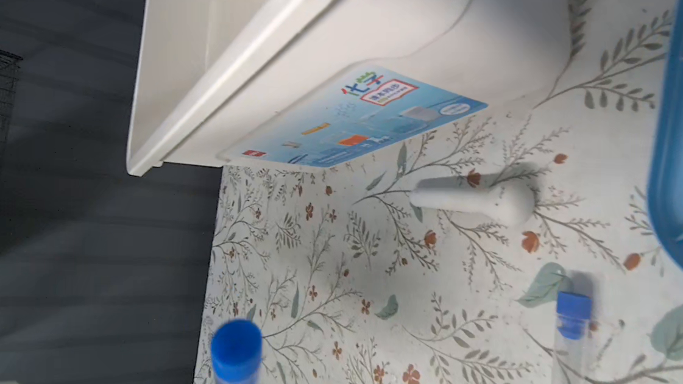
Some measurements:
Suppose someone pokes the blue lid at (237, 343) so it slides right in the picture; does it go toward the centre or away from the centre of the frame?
toward the centre

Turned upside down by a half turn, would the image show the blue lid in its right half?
yes

